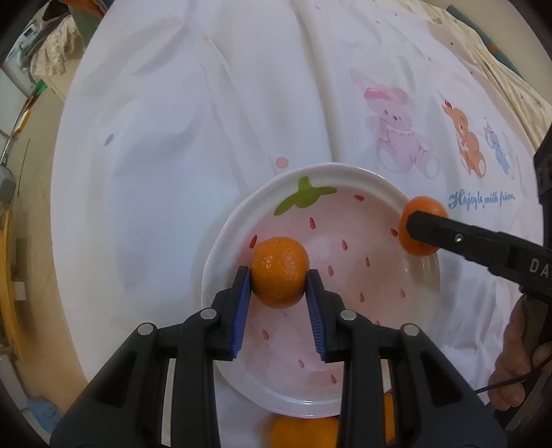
**Question:** Compare the depth of the pink strawberry-pattern plate at (348, 186) and the point at (457, 248). Which is farther?
**Answer:** pink strawberry-pattern plate at (348, 186)

**Question:** Compare the depth of the point at (340, 246) and the point at (266, 265). Which is farther?
**Answer:** point at (340, 246)

**Question:** Compare the depth of the point at (452, 213) and the point at (333, 177). Which is farther?
**Answer:** point at (452, 213)

**Question:** Compare the depth of the point at (333, 214) and the point at (138, 317). Which is farther?
**Answer:** point at (333, 214)

**Question:** How distant is the point at (457, 248) from the point at (266, 265), in cm? Number only.
**Answer:** 11.0

